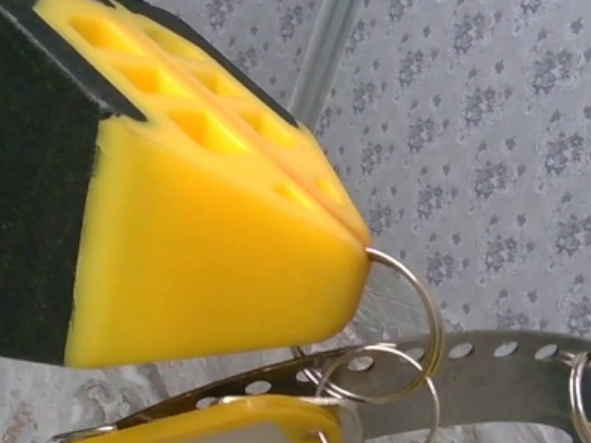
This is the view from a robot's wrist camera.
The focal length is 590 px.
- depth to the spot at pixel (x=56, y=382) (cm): 44.3
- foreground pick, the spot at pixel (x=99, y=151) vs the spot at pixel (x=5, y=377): spot at pixel (x=99, y=151)
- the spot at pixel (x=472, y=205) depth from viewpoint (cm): 72.6
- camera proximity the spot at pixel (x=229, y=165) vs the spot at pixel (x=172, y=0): spot at pixel (x=229, y=165)
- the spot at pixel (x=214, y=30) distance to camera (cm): 76.6
